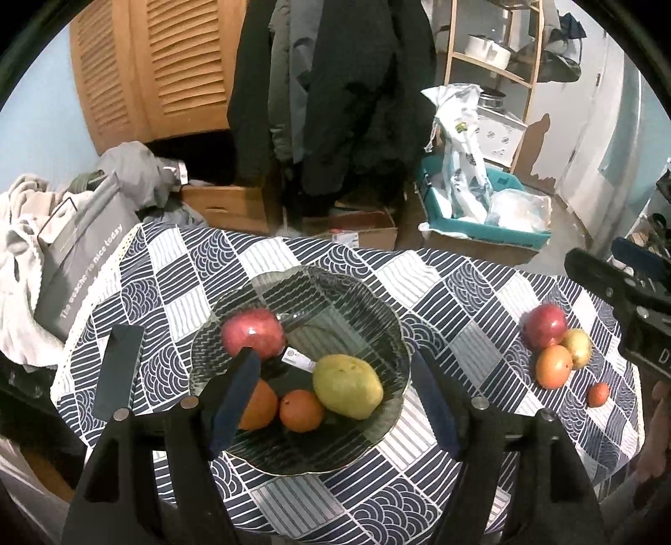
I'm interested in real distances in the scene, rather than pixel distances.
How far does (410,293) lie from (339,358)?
14.8 centimetres

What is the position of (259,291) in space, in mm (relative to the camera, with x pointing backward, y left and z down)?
(-349, 104, 12)

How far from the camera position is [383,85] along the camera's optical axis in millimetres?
408

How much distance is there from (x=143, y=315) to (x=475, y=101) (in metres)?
0.828

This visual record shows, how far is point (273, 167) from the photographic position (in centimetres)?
56.9

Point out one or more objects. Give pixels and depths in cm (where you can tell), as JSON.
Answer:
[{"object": "small orange", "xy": [598, 394]}, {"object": "yellow-green mango", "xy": [348, 386], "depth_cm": 22.8}, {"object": "grey bag", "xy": [80, 256]}, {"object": "yellow fruit", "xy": [580, 347]}, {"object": "dark glass bowl", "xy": [378, 327]}, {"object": "red apple", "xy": [252, 333], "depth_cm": 25.7}]

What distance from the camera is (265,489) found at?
0.652 feet

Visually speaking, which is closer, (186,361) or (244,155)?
(186,361)

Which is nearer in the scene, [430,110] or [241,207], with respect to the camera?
[430,110]

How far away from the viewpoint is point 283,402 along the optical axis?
0.775 ft

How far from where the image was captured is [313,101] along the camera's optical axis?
1.331 feet

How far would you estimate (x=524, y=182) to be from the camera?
53.55 inches

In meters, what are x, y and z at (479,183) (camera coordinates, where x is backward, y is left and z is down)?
(-0.494, -0.338, -0.230)

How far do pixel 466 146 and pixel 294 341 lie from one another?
507 millimetres

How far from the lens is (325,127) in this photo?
441 mm

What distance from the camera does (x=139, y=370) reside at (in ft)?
0.889

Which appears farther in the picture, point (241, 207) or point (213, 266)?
point (241, 207)

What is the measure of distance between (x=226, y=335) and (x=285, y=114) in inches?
18.08
